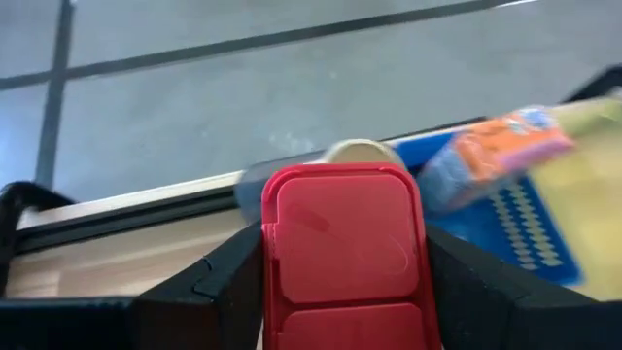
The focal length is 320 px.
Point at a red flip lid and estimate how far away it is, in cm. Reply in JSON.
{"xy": [342, 247], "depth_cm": 8.5}
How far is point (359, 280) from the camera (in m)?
0.08
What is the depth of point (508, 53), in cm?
159.2
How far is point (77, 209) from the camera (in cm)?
30.8
